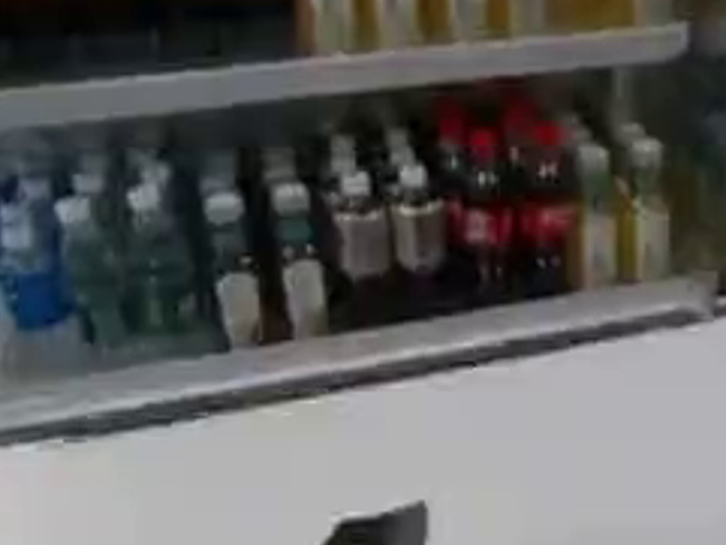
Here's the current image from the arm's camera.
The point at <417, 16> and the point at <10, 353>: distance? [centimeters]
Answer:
I'd say 58.4 centimeters.
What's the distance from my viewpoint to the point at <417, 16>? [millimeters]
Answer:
Around 1104 millimeters.
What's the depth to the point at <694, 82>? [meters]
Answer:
It's about 1.142 meters away.
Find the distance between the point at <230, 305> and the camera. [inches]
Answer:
Maybe 47.0 inches.
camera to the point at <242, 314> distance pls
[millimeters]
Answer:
1197 millimeters, roughly.
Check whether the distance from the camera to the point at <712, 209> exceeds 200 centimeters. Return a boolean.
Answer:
false
